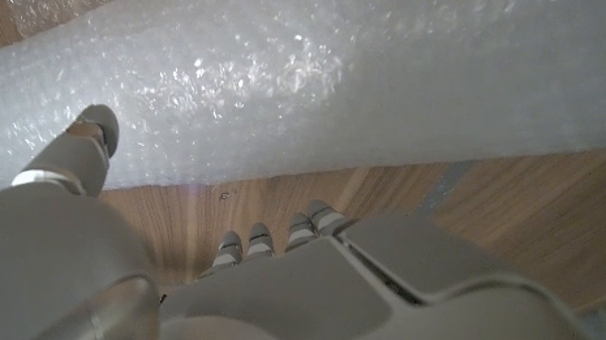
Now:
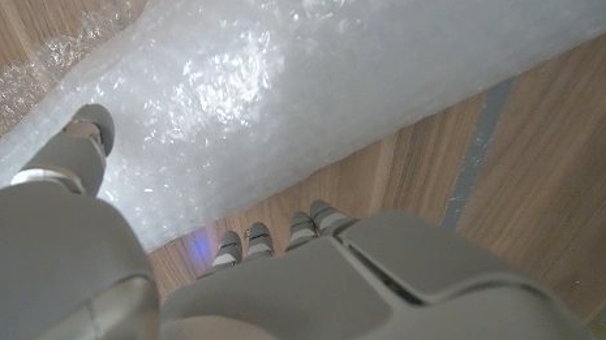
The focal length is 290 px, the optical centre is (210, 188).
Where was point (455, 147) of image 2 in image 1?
[417, 190]
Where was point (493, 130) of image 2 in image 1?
[453, 187]
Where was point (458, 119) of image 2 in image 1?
[427, 167]
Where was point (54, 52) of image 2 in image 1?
out of view
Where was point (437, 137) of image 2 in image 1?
[405, 175]
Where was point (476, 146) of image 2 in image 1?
[434, 195]
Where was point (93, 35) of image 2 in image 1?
out of view
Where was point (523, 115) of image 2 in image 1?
[481, 183]
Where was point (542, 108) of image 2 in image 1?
[499, 184]
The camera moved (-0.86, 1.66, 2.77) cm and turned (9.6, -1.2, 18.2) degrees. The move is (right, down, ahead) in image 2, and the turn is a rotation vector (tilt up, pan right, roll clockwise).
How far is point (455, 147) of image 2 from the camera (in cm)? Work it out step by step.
Match in image 1: (417, 190)
Lens distortion: small
Without the rotation = (417, 190) rotated by (-9.6, 1.2, -18.2) degrees = (423, 172)
Shift in x = 423 − 455 = -32 px
Pixels from centre = 423 − 210 = 213 px
Depth = (focal length × move right − pixels from centre × move ahead) ÷ shift = (290 × (-0.86) − 213 × 2.77) ÷ (-32) = (-249.4 − 590.01) ÷ (-32) = -839.41 ÷ (-32) = 26.2 cm
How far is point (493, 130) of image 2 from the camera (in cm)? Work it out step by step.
Match in image 1: (453, 187)
Lens distortion: small
Without the rotation = (453, 187) rotated by (-9.6, 1.2, -18.2) degrees = (456, 157)
Shift in x = 456 − 493 = -37 px
Pixels from centre = 456 − 210 = 246 px
Depth = (focal length × move right − pixels from centre × move ahead) ÷ shift = (290 × (-0.86) − 246 × 2.77) ÷ (-37) = (-249.4 − 681.42) ÷ (-37) = -930.82 ÷ (-37) = 25.2 cm
